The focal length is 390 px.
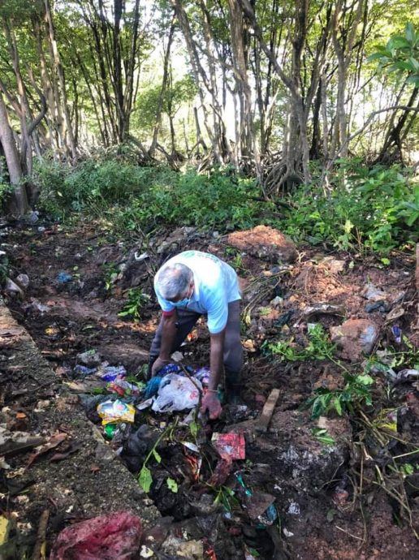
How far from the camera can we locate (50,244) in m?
6.44

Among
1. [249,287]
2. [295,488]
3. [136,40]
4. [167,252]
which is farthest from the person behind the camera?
[136,40]

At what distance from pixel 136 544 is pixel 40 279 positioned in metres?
4.41

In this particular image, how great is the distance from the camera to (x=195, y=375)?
3.21 meters

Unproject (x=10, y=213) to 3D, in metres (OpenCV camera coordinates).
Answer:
(-3.76, -1.25, 7.45)

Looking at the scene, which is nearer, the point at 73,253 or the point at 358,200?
the point at 358,200

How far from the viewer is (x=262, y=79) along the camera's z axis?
10.6 metres

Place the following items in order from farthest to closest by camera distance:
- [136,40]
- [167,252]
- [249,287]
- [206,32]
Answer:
[136,40] → [206,32] → [167,252] → [249,287]

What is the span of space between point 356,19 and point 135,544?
273 inches

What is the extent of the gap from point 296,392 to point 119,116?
1131 centimetres

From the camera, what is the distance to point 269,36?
378 inches

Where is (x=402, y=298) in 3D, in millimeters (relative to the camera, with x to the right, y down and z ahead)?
(1674, 159, 3428)

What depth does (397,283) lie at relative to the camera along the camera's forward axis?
373 centimetres

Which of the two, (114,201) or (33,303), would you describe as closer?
(33,303)

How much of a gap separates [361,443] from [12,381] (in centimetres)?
218

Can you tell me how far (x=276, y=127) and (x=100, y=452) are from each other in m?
12.9

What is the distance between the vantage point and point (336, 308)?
3.64 m

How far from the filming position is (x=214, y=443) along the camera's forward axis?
2396 mm

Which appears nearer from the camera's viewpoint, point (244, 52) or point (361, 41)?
point (244, 52)

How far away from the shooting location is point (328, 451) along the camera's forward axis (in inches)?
93.1

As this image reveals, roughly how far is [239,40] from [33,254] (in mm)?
4706

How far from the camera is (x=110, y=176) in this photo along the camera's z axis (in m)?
7.50

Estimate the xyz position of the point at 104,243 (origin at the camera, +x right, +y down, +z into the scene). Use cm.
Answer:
(-167, -59, 625)
